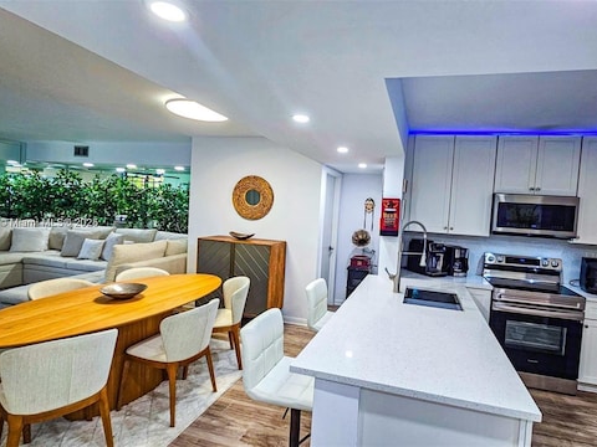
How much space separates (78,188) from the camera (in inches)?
298

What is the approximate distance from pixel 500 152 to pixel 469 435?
2.84 metres

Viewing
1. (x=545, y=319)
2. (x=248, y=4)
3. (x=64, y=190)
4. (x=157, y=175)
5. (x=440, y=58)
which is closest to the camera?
(x=248, y=4)

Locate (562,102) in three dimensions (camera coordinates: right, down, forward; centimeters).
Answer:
(188, -86, 221)

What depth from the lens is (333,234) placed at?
536 centimetres

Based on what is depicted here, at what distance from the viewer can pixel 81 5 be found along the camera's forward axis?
106cm

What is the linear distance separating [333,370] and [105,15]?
144 cm

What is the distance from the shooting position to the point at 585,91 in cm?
197

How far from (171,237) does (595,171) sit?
5874mm

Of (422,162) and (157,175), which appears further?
(157,175)

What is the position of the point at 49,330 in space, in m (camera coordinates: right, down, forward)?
(-1.40, 0.62, 2.12)

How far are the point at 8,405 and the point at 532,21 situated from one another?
8.96ft

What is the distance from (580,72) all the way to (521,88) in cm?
35

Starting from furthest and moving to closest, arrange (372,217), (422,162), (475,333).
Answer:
(372,217) > (422,162) > (475,333)

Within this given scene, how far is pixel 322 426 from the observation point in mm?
1386

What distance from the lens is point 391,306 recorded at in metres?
2.20

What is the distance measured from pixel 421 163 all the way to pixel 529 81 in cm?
158

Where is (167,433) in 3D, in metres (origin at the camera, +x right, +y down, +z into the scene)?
(-0.84, 1.38, 2.33)

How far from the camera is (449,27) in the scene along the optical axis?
0.97 metres

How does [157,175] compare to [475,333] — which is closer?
[475,333]

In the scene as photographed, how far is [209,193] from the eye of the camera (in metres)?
4.96

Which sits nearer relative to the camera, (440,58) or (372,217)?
(440,58)

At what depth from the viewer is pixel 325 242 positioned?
4.88 metres
